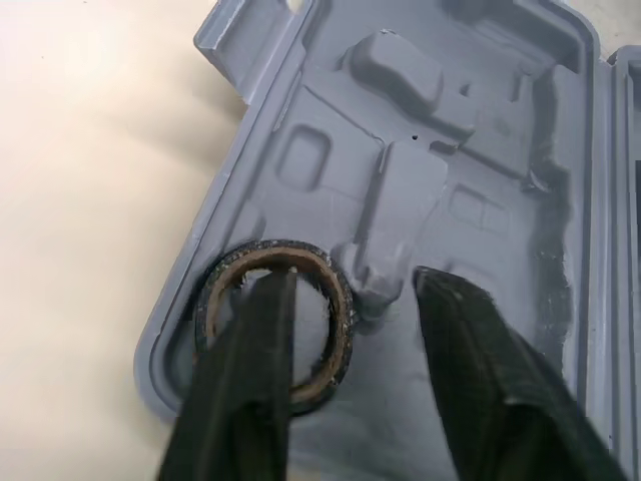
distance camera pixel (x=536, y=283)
13.4 cm
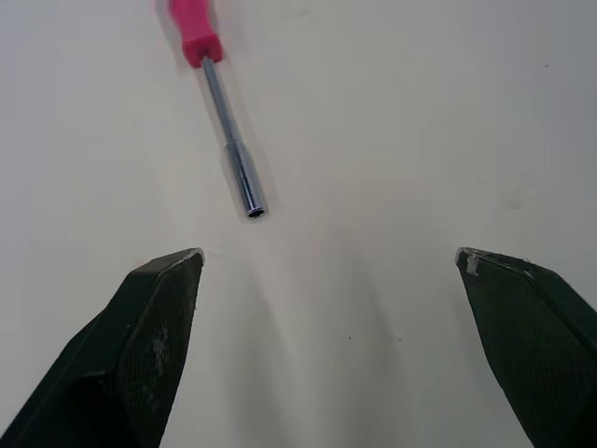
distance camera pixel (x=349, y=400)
13.0 cm
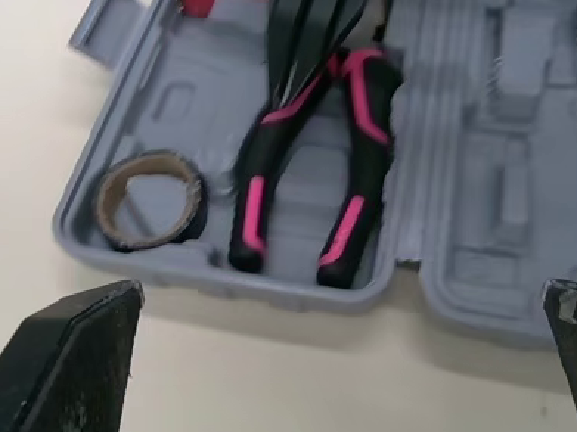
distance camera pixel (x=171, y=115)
23.6 cm
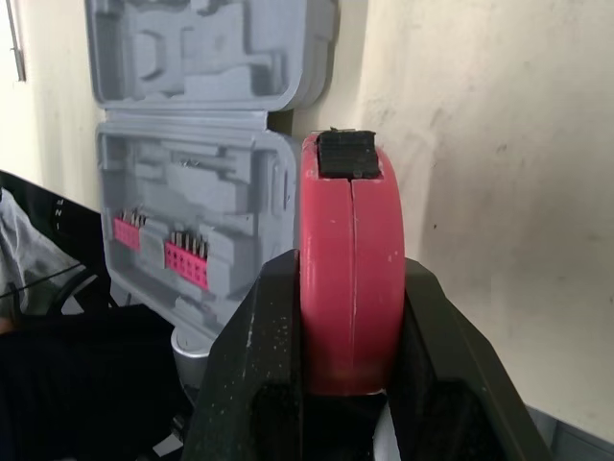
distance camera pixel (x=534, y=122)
10.8 cm
